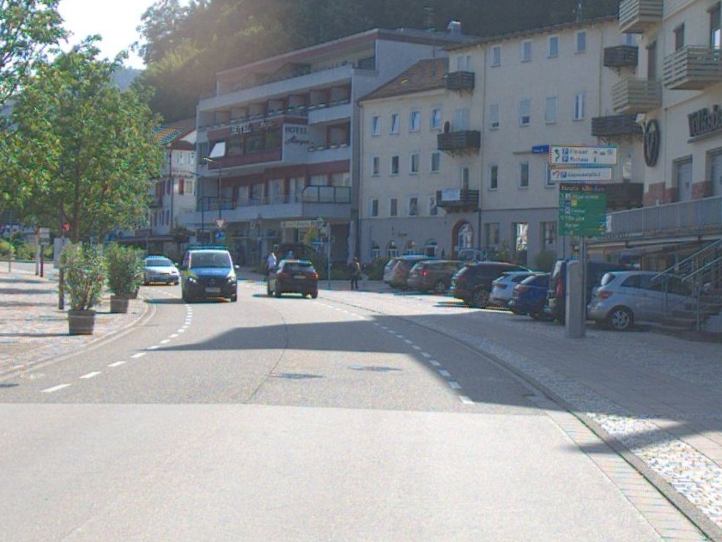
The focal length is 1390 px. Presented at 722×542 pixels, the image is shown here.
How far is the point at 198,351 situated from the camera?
24.9 metres

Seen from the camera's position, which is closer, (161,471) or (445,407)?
(161,471)

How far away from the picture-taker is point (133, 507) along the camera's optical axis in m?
8.97

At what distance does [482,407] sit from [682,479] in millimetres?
5266

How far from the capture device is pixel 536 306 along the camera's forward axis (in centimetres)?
4178

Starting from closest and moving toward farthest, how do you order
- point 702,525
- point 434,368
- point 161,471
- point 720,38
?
1. point 702,525
2. point 161,471
3. point 434,368
4. point 720,38

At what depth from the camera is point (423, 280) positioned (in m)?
64.6

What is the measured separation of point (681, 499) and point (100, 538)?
14.1 feet

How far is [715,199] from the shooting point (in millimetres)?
39923

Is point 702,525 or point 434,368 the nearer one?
point 702,525

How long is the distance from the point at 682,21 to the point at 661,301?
58.9ft

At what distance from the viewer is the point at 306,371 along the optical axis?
20160mm

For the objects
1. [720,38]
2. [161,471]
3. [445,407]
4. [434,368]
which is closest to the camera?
[161,471]

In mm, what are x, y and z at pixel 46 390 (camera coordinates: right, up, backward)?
(-3887, -1415, -17375)

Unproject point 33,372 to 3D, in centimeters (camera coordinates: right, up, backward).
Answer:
(-473, -140, -2029)

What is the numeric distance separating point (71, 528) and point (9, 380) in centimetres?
1128

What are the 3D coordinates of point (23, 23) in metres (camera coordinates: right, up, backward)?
(-5.82, 4.07, -24.33)

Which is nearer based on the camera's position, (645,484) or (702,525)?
(702,525)

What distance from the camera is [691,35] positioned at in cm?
5003

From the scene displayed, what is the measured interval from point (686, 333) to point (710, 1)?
19033mm

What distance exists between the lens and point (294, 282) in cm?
5845

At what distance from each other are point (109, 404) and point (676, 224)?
102 ft

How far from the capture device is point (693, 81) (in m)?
47.4
